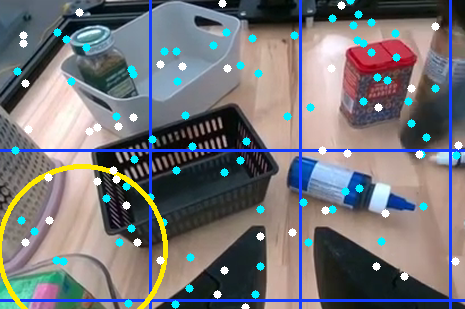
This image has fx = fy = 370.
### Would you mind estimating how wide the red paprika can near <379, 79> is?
Around 2.9 inches.

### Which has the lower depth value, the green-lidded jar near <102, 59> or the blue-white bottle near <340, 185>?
The blue-white bottle.

